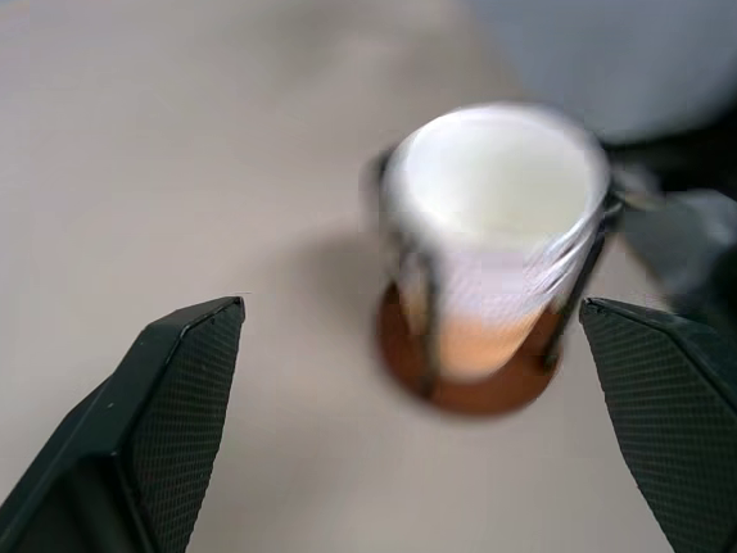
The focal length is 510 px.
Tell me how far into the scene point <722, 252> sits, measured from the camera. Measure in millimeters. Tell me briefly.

Maybe 425 millimeters.

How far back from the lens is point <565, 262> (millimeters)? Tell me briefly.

Approximately 189 millimeters.

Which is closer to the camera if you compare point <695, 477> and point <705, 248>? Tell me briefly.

Should be point <695, 477>.

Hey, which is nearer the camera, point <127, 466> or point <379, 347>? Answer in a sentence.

That would be point <127, 466>.

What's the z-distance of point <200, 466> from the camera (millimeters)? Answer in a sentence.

The camera is 80 millimeters from point <200, 466>.

